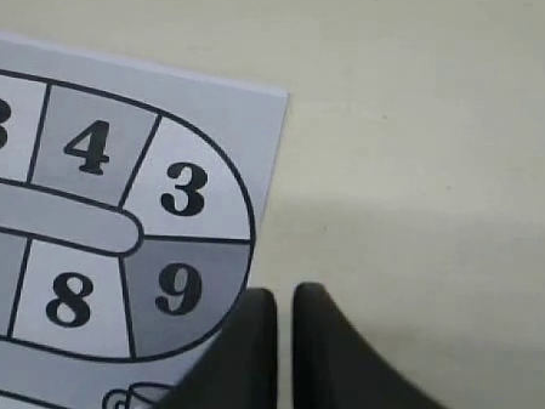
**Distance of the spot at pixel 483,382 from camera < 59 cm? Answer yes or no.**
yes

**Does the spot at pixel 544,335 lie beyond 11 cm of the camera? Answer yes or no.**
yes

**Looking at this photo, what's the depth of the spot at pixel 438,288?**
24.4 cm

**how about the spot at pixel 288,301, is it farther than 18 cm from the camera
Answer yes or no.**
yes

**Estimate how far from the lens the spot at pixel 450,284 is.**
24.4 cm

